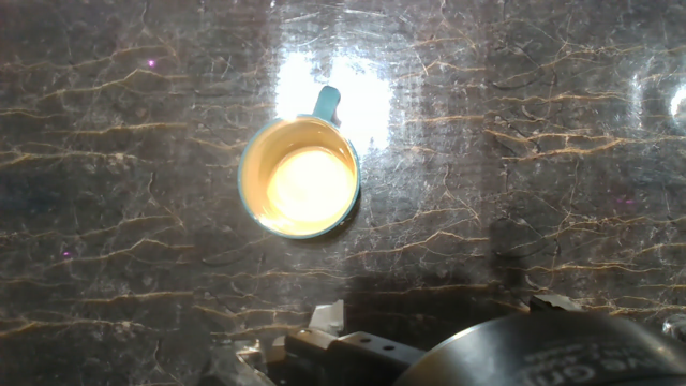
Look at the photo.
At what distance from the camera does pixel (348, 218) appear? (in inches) ~16.7 inches
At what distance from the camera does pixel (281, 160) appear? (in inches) ~16.6 inches
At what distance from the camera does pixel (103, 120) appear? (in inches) ~16.7 inches
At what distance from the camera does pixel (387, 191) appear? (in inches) ~16.7 inches
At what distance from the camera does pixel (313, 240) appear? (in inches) ~16.7 inches
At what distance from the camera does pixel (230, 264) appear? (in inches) ~16.8 inches
